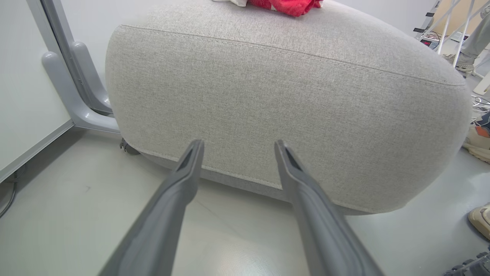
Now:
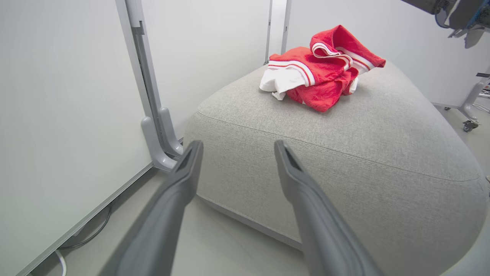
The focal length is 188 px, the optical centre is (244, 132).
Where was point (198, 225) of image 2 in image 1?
[145, 189]
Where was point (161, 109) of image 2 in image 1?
[75, 44]
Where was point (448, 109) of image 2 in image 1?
hidden
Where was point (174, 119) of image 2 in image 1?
[98, 63]
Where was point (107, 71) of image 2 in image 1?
out of view
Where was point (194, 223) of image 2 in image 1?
[139, 188]
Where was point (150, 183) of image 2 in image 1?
[75, 148]
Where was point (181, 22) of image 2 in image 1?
out of view
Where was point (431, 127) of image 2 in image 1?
[412, 38]
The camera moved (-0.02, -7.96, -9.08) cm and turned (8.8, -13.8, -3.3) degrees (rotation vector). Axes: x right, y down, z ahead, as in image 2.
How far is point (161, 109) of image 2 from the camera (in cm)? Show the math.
In image 1: (75, 44)
Lens distortion: too large to triangulate
Depth by eye ≈ 64.3 cm
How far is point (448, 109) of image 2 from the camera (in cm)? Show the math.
In image 1: hidden, so can't triangulate
Depth by eye ≈ 116.2 cm
